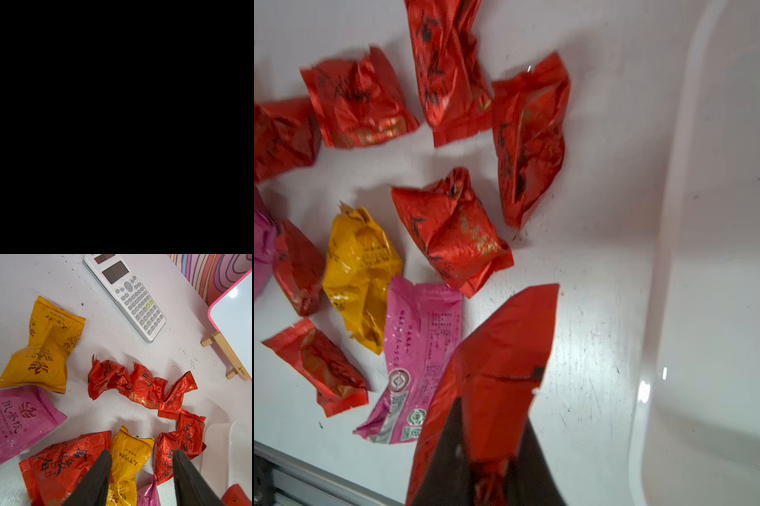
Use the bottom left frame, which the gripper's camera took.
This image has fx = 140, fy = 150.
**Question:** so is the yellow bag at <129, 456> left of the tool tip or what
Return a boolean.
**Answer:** True

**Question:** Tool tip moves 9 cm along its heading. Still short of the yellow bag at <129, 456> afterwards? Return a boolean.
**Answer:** False

